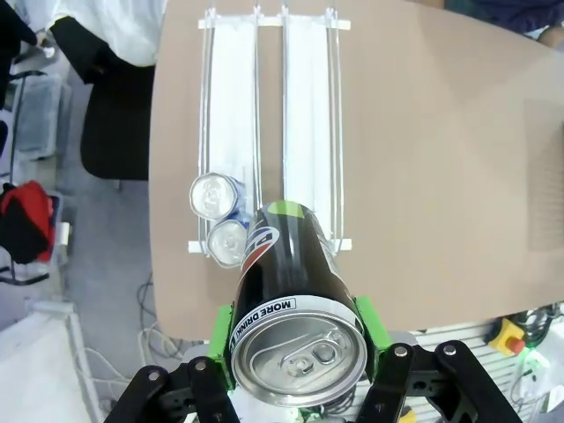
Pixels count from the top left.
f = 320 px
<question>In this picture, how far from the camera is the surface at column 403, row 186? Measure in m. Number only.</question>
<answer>0.486</answer>
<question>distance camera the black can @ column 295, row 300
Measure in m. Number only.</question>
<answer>0.110</answer>
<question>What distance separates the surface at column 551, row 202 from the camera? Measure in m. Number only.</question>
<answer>0.499</answer>
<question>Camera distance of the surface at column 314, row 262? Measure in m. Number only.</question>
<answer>0.138</answer>
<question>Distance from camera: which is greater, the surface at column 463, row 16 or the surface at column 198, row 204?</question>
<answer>surface at column 463, row 16</answer>
